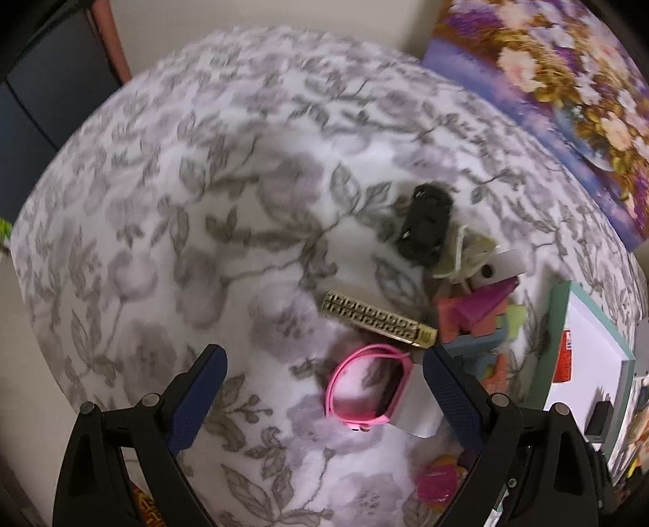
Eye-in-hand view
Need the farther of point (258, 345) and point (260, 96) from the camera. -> point (260, 96)
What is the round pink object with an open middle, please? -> A pink ring-shaped band
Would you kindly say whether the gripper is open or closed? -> It is open.
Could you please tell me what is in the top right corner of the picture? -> It is a colourful picture of flowers.
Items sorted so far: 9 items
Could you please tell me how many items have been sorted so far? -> So far, 9 items have been sorted.
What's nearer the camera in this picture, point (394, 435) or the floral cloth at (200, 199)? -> point (394, 435)
